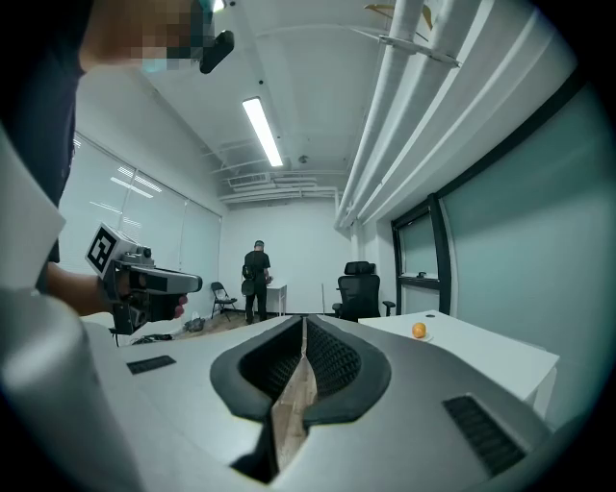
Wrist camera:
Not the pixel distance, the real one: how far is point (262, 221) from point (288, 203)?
0.80 metres.

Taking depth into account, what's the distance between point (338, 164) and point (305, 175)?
0.80 metres.

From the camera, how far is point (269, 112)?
1.76 metres.

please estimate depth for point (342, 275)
3.23 metres.

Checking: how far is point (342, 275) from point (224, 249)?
2.93 metres.

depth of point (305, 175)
3.26 metres.

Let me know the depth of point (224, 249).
3.37 metres.

